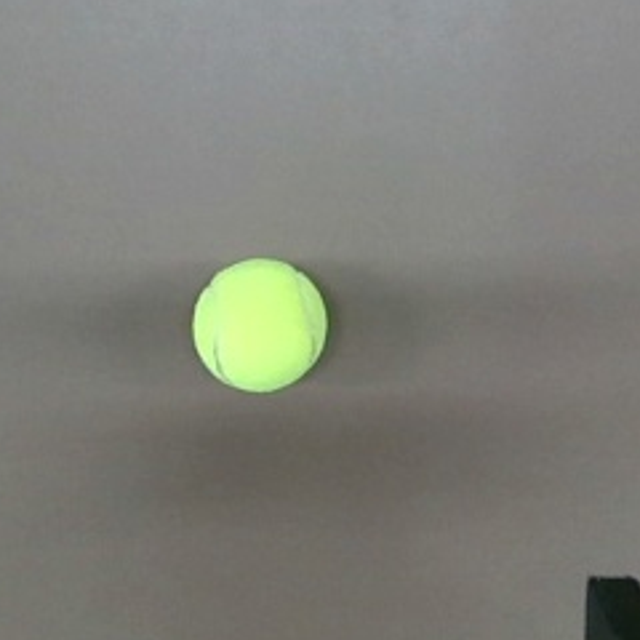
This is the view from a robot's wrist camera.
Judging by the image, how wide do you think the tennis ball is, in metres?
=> 0.065 metres
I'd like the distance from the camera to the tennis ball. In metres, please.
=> That's 0.474 metres.
